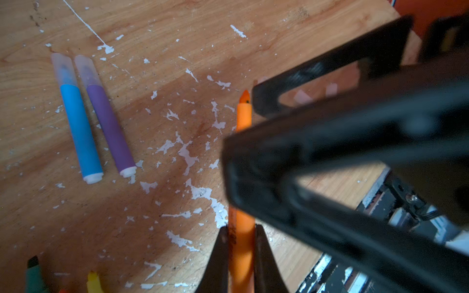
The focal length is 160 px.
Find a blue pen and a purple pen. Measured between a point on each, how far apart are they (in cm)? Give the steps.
Blue pen: at (85, 147), depth ≈ 16.0 cm
Purple pen: at (119, 150), depth ≈ 16.6 cm
Gap across the image ≈ 2.9 cm
Depth gap = 16.6 − 16.0 = 0.6 cm
Distance = √(gap across the image² + depth gap²) = √(2.9² + 0.6²) = 3.0 cm
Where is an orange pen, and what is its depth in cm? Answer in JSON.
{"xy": [245, 243], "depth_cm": 7.8}
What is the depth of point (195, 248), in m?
0.17
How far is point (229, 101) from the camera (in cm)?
22.1
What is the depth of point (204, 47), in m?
0.23
